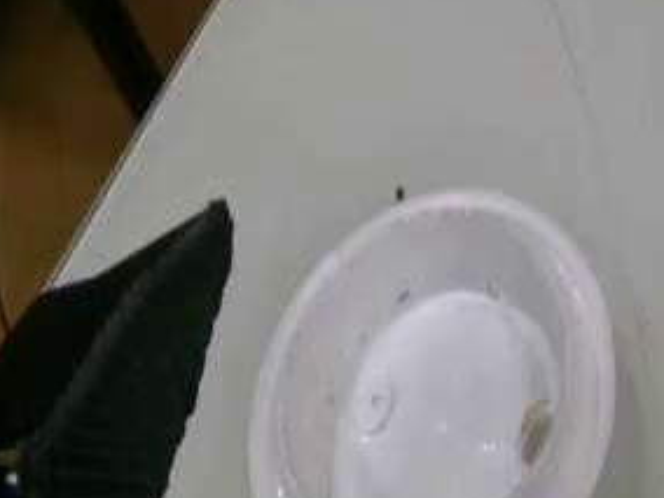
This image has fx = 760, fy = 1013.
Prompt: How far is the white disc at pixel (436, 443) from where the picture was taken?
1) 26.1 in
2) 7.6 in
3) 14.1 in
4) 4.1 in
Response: 2)

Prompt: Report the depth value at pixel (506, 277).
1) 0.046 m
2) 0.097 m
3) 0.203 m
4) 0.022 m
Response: 3)

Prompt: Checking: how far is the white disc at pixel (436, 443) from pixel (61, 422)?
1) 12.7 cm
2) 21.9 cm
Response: 1)

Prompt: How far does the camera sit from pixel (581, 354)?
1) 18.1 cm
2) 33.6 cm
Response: 1)

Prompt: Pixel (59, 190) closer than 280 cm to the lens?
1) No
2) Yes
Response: 2)

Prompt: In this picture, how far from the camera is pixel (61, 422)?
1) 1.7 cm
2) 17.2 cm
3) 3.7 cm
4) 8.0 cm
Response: 4)

